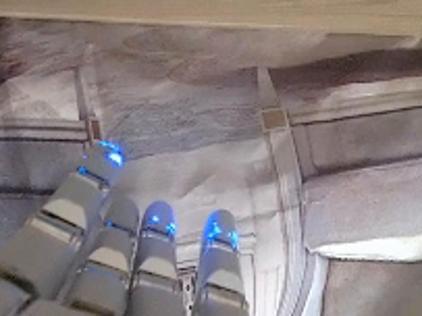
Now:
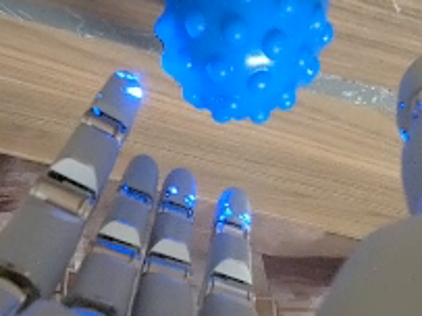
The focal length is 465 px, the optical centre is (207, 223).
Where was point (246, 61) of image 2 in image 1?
out of view
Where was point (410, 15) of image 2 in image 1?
out of view
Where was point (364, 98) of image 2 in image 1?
out of view
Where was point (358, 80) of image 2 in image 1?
out of view
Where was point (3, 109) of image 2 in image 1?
out of view
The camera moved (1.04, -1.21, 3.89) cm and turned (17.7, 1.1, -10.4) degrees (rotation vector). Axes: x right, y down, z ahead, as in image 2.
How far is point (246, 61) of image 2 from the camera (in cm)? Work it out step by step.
In image 1: out of view, so can't triangulate
Estimated depth ≈ 14.6 cm
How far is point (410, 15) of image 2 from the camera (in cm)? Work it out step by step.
In image 1: out of view, so can't triangulate
Estimated depth ≈ 19.0 cm
